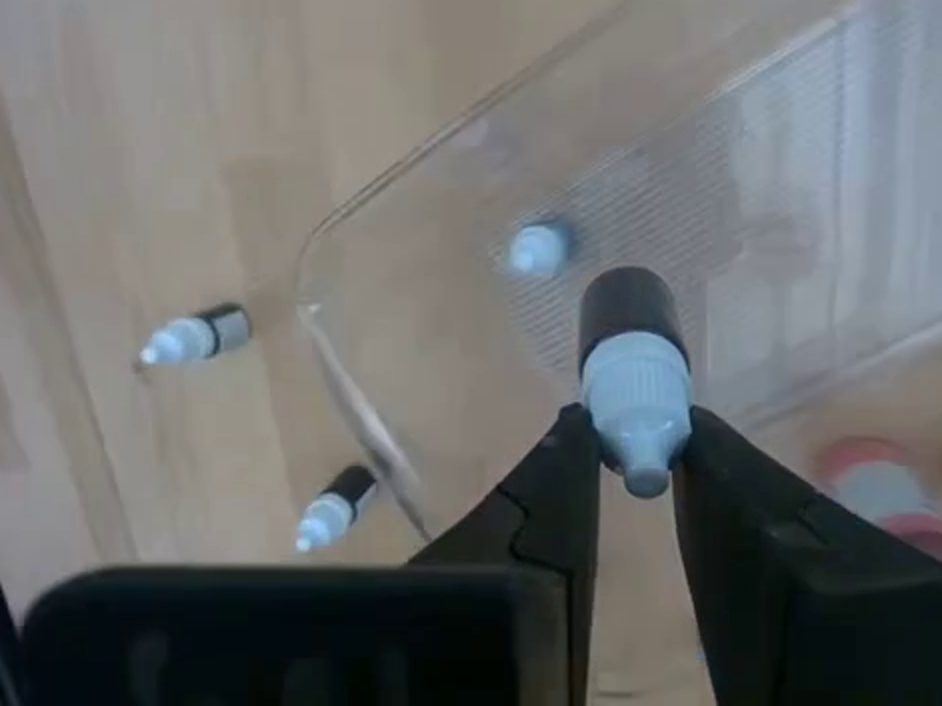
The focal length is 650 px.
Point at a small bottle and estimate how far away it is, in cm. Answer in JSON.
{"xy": [343, 499], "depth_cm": 26.9}
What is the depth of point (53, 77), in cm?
26.1
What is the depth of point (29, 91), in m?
0.264
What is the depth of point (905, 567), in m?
0.060
